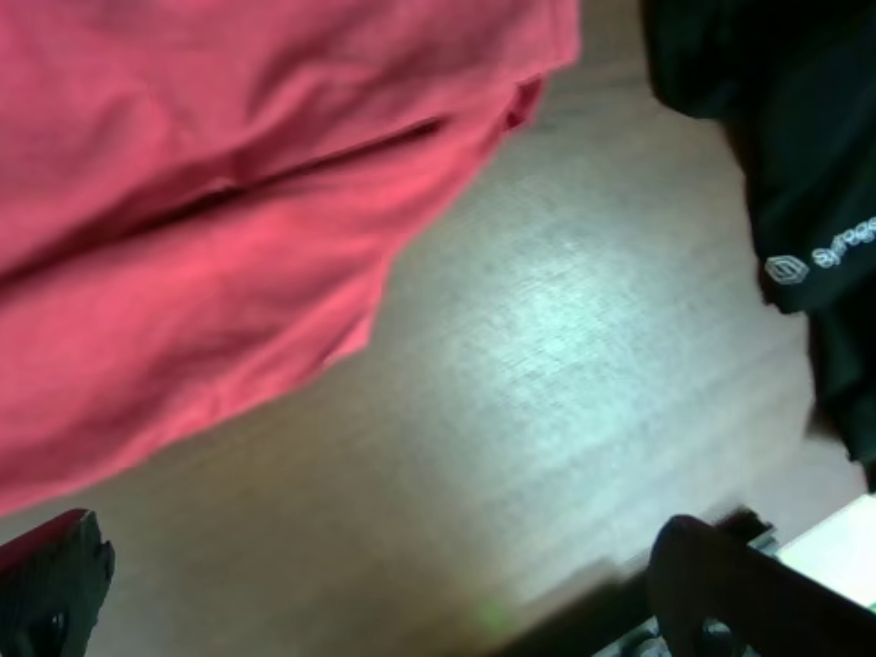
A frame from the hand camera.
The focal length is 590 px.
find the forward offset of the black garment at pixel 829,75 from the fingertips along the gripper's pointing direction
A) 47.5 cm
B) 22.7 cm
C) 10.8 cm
B

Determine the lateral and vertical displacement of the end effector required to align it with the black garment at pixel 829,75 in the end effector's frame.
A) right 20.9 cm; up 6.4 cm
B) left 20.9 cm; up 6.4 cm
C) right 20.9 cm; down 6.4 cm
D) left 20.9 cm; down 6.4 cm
A

